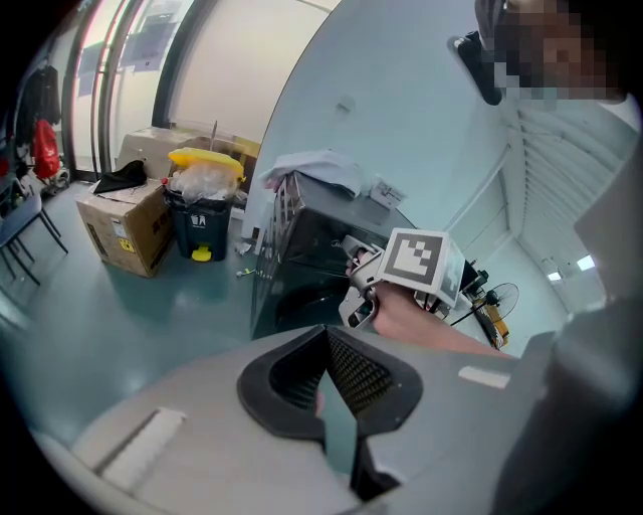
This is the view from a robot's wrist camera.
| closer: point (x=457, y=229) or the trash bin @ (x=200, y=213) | the trash bin @ (x=200, y=213) |
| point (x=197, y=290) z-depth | 30 inches |
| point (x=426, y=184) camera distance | 46 inches |
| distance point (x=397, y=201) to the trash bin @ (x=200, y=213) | 36 inches |
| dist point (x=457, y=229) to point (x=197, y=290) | 128 inches |
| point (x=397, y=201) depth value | 22 inches |
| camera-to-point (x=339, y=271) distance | 14 inches |
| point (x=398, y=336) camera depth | 6 inches |
